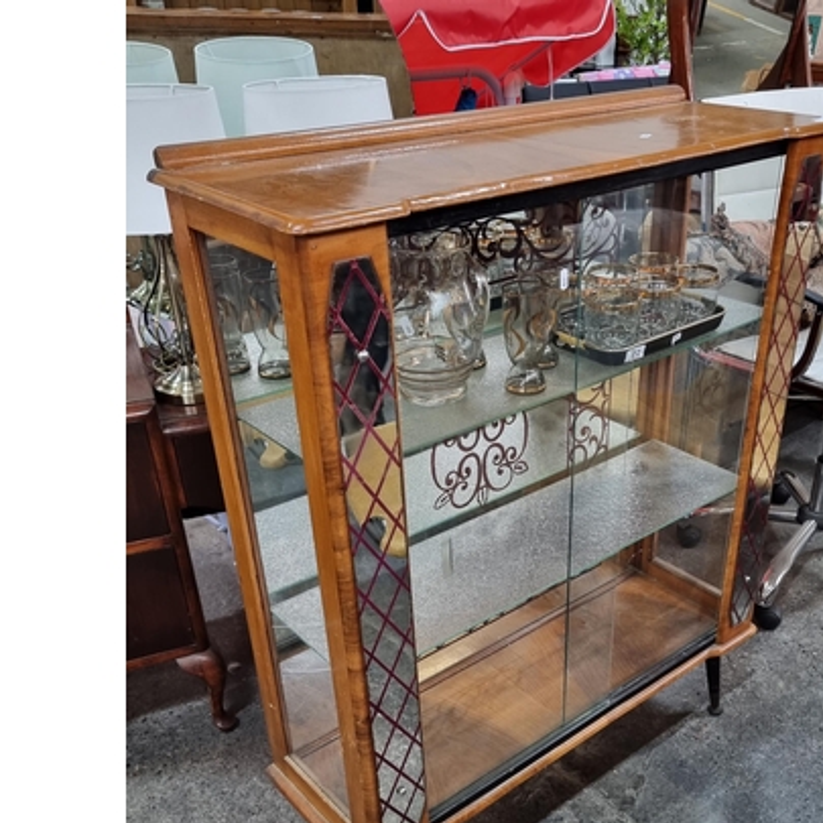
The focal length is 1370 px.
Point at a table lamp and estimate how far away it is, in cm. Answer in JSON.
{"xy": [155, 226], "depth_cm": 205.7}
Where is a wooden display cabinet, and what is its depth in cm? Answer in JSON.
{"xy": [482, 490], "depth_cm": 207.6}
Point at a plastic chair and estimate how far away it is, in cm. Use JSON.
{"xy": [821, 350], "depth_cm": 295.1}
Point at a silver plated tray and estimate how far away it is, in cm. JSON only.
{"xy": [641, 346], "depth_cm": 214.1}
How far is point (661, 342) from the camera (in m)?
2.181
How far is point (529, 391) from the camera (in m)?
2.028
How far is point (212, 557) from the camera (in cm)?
308.1
